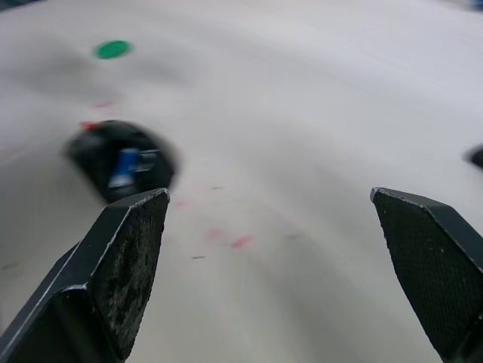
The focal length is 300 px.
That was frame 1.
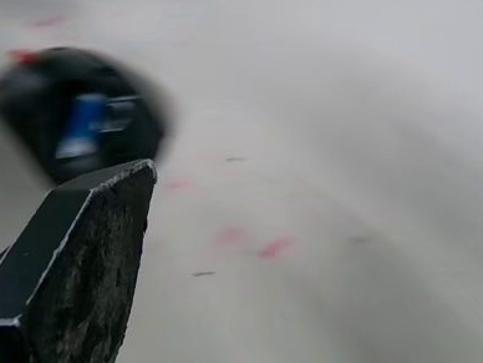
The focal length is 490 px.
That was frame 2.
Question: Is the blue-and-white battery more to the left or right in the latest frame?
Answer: Left

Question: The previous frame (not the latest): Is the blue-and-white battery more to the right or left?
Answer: Left

